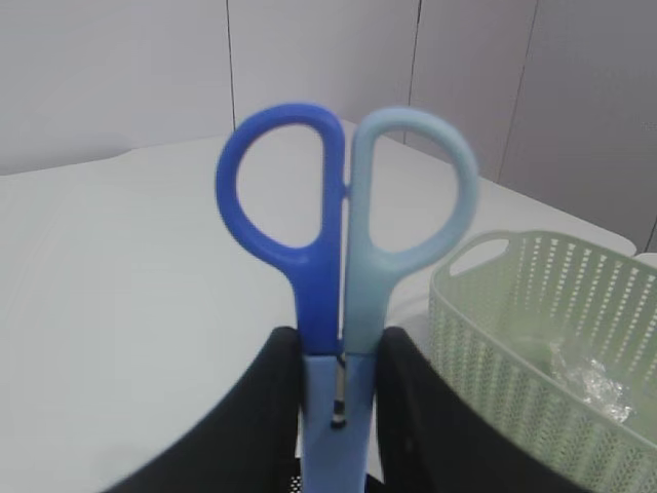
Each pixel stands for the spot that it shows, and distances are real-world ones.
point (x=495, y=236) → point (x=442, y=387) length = 317mm.
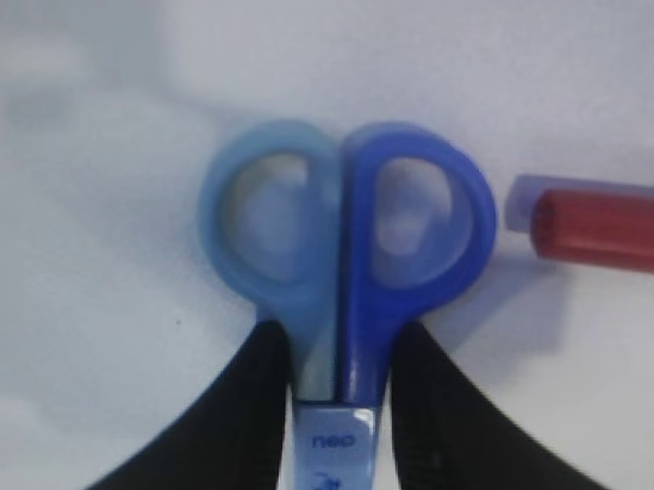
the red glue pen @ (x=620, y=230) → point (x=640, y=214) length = 5mm.
